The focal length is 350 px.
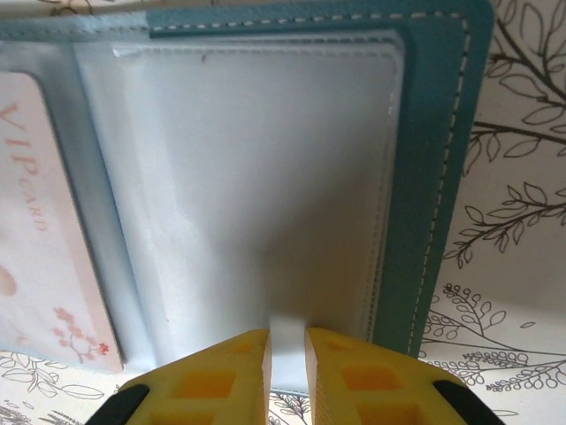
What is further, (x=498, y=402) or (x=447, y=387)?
(x=498, y=402)

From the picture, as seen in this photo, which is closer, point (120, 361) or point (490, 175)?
point (490, 175)

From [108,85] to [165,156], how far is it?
1.8cm

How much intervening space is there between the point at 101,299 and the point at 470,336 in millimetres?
97

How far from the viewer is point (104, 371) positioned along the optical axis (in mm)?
110

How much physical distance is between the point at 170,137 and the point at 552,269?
86mm

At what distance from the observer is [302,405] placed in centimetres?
11.2

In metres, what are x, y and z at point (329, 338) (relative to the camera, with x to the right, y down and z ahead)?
(0.010, 0.030, 0.082)

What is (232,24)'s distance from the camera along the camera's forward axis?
6.1 centimetres

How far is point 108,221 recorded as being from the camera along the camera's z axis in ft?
0.279

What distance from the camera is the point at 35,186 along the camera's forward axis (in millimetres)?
81

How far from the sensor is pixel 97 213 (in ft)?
0.274

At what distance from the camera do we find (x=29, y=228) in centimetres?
8.7

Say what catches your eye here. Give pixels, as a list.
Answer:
- clear plastic sleeve (256, 177)

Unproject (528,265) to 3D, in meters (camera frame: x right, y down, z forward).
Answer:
(0.053, 0.012, 0.074)

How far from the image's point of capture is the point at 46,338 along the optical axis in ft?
0.350

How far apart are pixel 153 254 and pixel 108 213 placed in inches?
0.58
